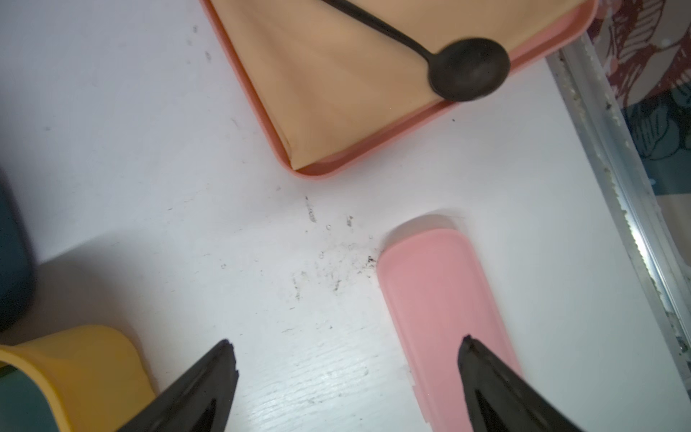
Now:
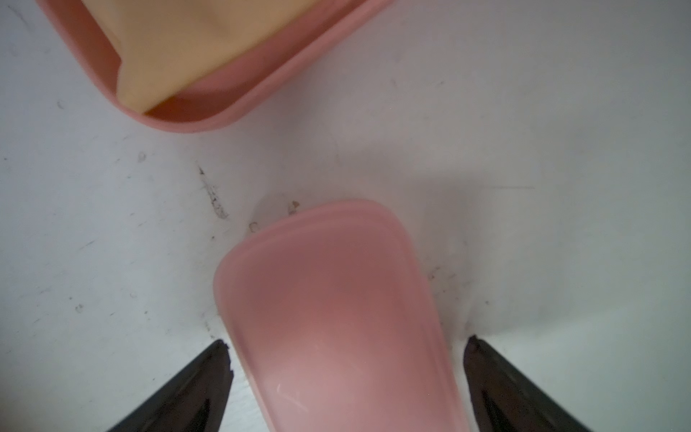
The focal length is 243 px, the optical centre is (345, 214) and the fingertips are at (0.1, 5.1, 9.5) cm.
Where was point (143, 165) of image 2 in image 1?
[278, 192]
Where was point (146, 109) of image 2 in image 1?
[298, 168]
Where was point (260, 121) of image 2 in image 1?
[341, 177]
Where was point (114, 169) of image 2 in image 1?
[262, 193]
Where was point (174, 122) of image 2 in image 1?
[306, 175]
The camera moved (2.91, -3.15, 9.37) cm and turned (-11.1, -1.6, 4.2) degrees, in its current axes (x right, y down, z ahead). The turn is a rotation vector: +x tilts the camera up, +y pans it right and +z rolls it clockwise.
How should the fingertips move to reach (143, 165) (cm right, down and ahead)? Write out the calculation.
Match in image 1: (278, 192)
Lens distortion: small
Without the rotation = (278, 192) rotated by (11.1, 1.6, -4.2) degrees = (280, 148)
Parallax in x = 280 − 143 = 137 px
Pixels from centre = 280 − 345 = -65 px
Depth = (focal length × move right − pixels from centre × move ahead) / parallax = (243 × 2.91 − (-65) × 9.37) / 137 = (707.13 − (-609.05)) / 137 = 1316.18 / 137 = 9.6 cm
Right of the camera ≈ -8.1 cm
Down from the camera ≈ -1.8 cm
Offset = (right, down, depth) − fingertips = (-8.1, -1.8, 9.6) − (0.1, 5.1, 9.5) = (-8.2, -6.9, 0.1) cm
Would closing now pinch that exact spot? no
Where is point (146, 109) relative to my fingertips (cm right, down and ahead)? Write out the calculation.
Match in image 1: (298, 168)
Lens distortion: small
Without the rotation = (298, 168) rotated by (11.1, 1.6, -4.2) degrees = (297, 121)
Parallax in x = 297 − 146 = 151 px
Pixels from centre = 297 − 345 = -48 px
Depth = (focal length × move right − pixels from centre × move ahead) / parallax = (243 × 2.91 − (-48) × 9.37) / 151 = (707.13 − (-449.76)) / 151 = 1156.89 / 151 = 7.7 cm
Right of the camera ≈ -6.3 cm
Down from the camera ≈ -3.1 cm
Offset = (right, down, depth) − fingertips = (-6.3, -3.1, 7.7) − (0.1, 5.1, 9.5) = (-6.4, -8.2, -1.8) cm
Would closing now pinch that exact spot? no
